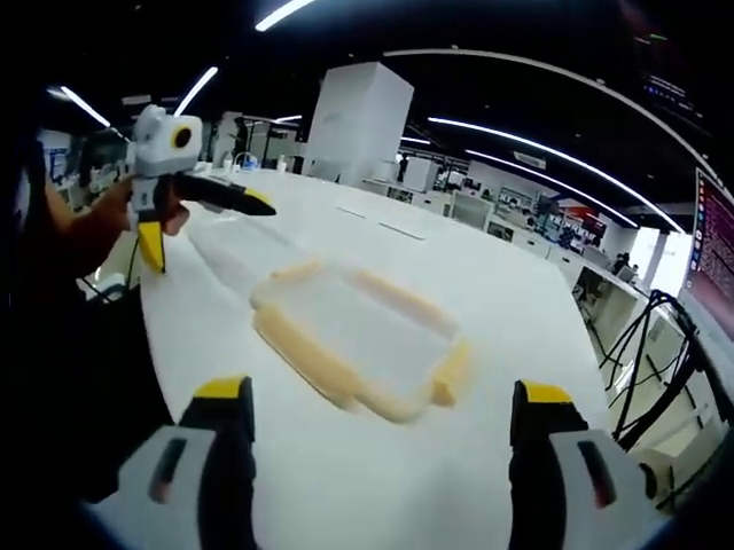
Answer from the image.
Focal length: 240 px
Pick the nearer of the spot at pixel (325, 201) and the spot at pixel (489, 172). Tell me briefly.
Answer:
It's the spot at pixel (325, 201).
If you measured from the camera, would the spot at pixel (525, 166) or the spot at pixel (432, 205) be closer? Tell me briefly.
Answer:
It's the spot at pixel (432, 205).
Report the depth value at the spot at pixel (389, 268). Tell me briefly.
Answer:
Looks like 38 cm.
